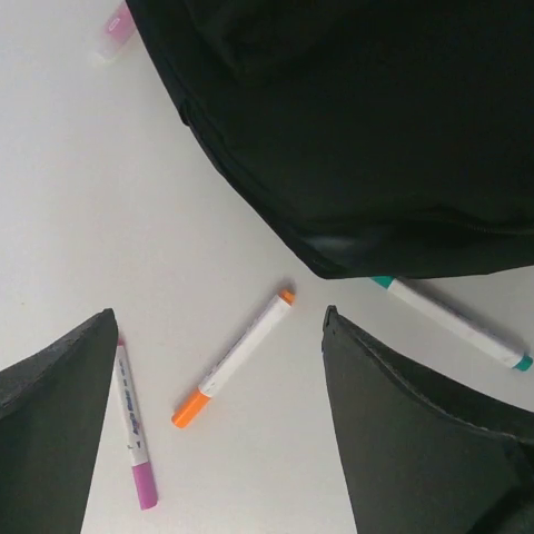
> Do you know how far the fingertips are from the pink marker located at (x=129, y=417)?
22.9 centimetres away.
> I need to know whether the teal marker located at (x=495, y=347) is less than 40 centimetres from the hand's fingertips.
Yes
> How far must the fingertips go to be at the orange marker located at (x=224, y=369)?
It's 19.1 centimetres.
